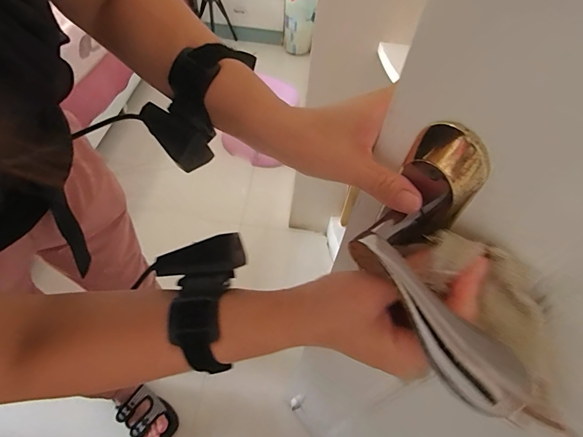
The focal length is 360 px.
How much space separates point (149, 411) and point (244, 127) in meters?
0.99

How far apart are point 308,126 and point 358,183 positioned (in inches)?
2.09

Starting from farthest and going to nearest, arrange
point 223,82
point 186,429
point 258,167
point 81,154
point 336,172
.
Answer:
point 258,167 → point 186,429 → point 81,154 → point 223,82 → point 336,172

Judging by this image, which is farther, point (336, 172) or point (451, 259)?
point (336, 172)

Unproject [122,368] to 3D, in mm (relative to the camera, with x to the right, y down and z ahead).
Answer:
(-123, 110, 267)

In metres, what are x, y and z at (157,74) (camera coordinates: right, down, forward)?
(-0.116, -0.125, 0.317)

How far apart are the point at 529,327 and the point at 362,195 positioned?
1.04 m

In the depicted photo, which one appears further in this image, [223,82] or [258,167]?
[258,167]

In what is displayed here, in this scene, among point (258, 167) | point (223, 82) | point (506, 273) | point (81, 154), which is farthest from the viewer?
point (258, 167)

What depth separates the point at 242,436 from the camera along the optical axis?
3.511 feet

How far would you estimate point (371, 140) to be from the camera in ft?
0.82

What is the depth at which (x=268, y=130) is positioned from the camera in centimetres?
26.7

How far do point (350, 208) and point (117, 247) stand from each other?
2.687 ft

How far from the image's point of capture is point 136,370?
0.887 ft

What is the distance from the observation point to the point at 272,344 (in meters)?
0.26

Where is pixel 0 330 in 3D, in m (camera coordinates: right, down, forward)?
(-0.188, 0.072, 0.236)

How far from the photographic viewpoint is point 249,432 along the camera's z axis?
1082mm

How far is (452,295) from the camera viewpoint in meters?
0.21

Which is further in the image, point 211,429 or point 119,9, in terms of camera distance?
point 211,429

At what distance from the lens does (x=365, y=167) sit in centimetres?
24.0

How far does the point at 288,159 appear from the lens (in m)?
0.27

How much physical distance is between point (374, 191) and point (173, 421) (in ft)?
3.43

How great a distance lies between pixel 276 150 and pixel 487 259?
0.518 ft
